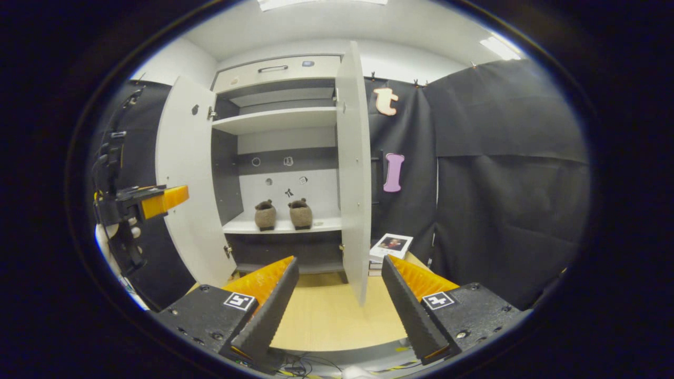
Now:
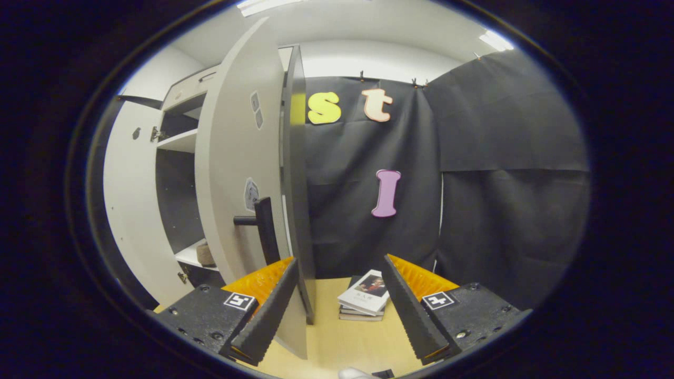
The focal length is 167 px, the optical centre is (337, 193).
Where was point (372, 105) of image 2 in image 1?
[382, 101]
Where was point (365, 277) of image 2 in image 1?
[382, 238]
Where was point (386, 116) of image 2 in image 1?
[393, 110]
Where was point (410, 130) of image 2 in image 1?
[412, 122]
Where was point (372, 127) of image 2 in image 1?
[381, 119]
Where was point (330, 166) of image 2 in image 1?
hidden
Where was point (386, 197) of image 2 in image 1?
[393, 176]
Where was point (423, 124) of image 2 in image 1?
[422, 118]
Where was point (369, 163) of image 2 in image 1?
[379, 148]
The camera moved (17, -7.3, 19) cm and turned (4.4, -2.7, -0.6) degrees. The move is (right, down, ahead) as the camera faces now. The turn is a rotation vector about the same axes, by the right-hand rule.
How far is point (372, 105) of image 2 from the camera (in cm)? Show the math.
In image 1: (382, 101)
Lens distortion: too large to triangulate
Depth: about 87.0 cm
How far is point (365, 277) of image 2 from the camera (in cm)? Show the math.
In image 1: (382, 238)
Lens distortion: too large to triangulate
Depth: about 66.8 cm
